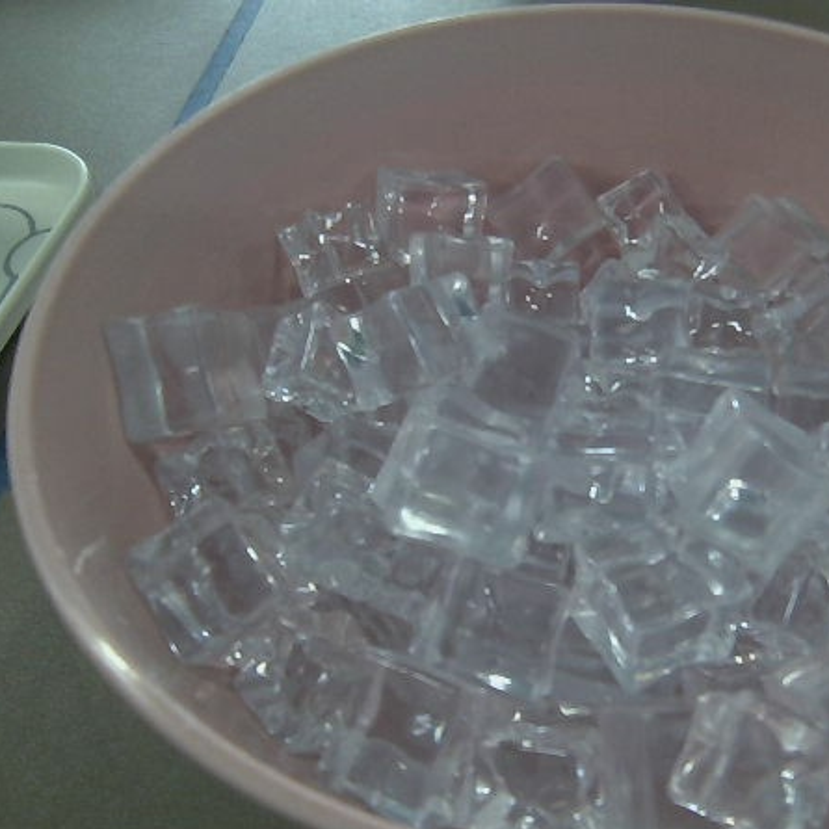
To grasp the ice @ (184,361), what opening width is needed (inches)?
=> 1.2
